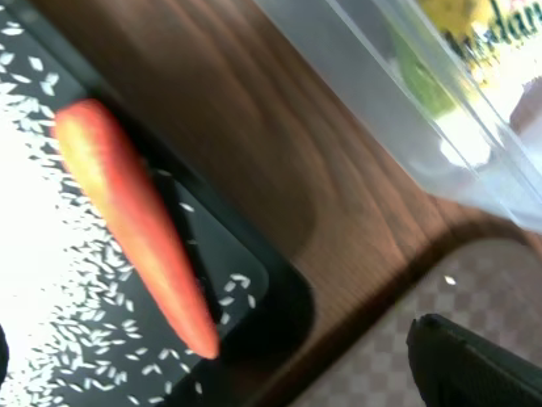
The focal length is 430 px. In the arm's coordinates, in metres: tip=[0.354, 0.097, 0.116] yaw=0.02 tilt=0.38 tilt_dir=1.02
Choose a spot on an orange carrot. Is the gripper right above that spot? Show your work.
Orange carrot: pixel (103, 160)
Where the gripper would land: (160, 231)
Offset right in the image ≈ -0.024 m
Offset up in the image ≈ 0.032 m
Image right, in the arm's axes = (cos(yaw), sin(yaw)) = (cos(0.02), sin(0.02)) = (1.000, 0.020)
Image up, in the arm's axes = (-sin(yaw), cos(yaw)) = (-0.020, 1.000)
Move = offset right * image right + offset up * image up = -0.024 * (1.000, 0.020) + 0.032 * (-0.020, 1.000) = (-0.025, 0.032) m
New position = tip + move = (0.354, 0.097) + (-0.025, 0.032) = (0.329, 0.129) m
Distance to move = sqrt((-0.025)^2 + 0.032^2) = 0.041 m
Lined up (within 0.02 m)? 0.041 >= 0.02, so no
